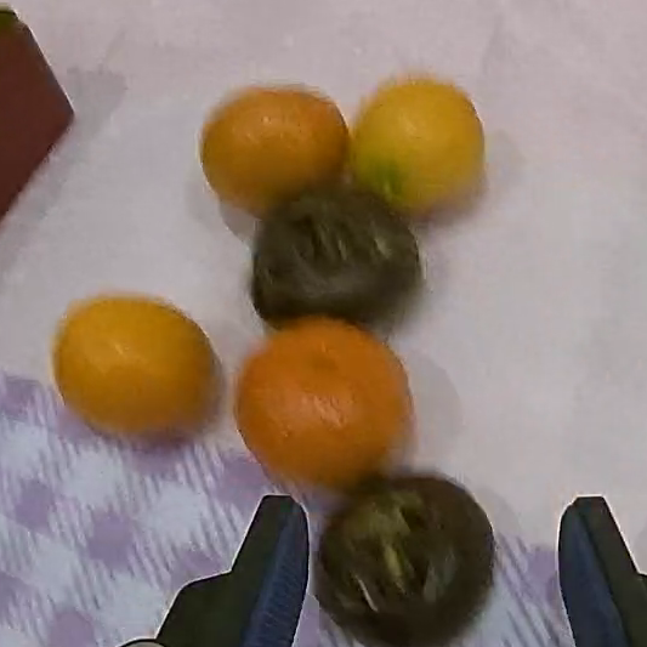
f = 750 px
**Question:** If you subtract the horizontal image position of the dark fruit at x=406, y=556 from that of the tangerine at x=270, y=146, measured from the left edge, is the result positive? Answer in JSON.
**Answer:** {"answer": "no"}

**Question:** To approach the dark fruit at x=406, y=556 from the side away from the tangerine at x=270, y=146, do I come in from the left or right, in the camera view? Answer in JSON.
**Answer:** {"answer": "right"}

